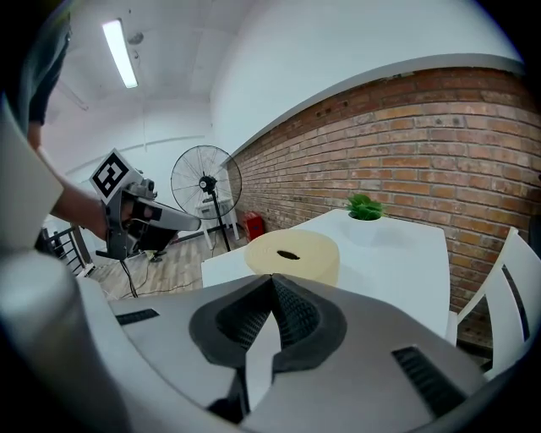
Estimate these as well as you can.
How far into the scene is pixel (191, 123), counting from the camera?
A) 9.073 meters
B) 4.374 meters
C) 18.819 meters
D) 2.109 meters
D
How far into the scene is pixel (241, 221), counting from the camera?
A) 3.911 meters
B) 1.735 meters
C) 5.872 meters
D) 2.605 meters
D
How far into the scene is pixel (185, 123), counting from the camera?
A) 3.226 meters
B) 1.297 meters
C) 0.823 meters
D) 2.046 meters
D
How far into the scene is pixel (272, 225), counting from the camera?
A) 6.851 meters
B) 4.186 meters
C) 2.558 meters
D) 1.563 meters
D
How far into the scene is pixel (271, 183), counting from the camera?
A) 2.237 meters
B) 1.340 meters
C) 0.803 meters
B
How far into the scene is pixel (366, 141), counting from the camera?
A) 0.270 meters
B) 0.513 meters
B
